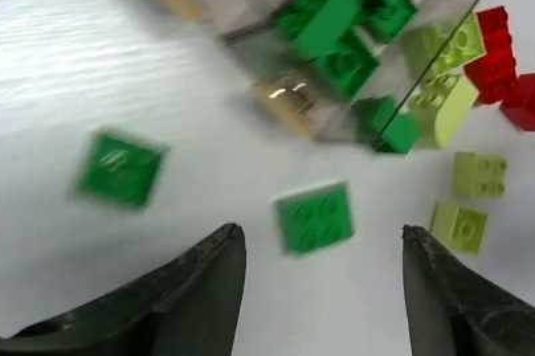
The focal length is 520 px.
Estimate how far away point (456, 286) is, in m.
0.10
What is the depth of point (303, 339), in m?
0.32
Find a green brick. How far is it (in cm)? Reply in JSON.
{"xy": [478, 172], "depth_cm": 35.9}
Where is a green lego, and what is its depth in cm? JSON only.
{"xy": [314, 219], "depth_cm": 29.6}
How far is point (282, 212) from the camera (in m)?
0.29
